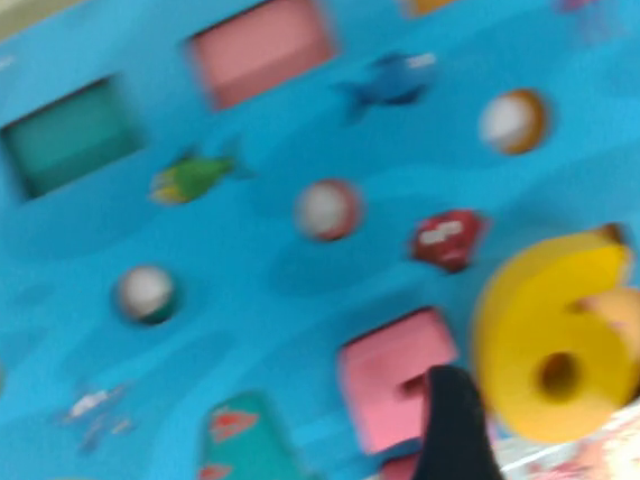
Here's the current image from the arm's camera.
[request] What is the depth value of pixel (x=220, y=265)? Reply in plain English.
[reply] 13 cm or so.
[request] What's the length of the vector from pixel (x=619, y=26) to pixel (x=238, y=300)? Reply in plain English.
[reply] The distance is about 9 cm.
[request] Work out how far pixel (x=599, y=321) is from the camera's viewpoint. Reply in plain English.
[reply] About 13 cm.
